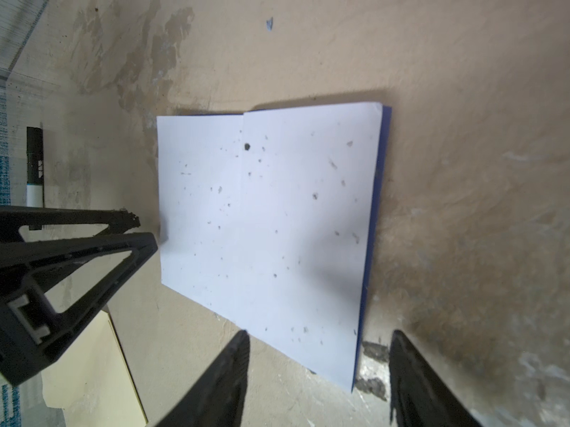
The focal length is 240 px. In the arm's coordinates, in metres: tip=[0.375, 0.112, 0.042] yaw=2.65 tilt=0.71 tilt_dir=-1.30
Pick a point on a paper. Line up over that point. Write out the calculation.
Paper: pixel (268, 177)
Going straight down, the gripper lands at: (349, 323)
Gap right in the image ≈ -0.049 m
Gap up in the image ≈ 0.071 m
Image right, in the arm's axes = (cos(yaw), sin(yaw)) = (cos(2.65), sin(2.65)) = (-0.882, 0.472)
Image up, in the arm's axes = (-sin(yaw), cos(yaw)) = (-0.472, -0.882)
Move = gap right × image right + gap up × image up = -0.049 × (-0.882, 0.472) + 0.071 × (-0.472, -0.882) = (0.010, -0.086) m
Goal = tip + move = (0.375, 0.112) + (0.010, -0.086) = (0.385, 0.026) m
Distance to move = √(0.010² + (-0.086)²) = 0.087 m
Lined up before moving (within 0.02 m)? 0.087 ≥ 0.02, so no
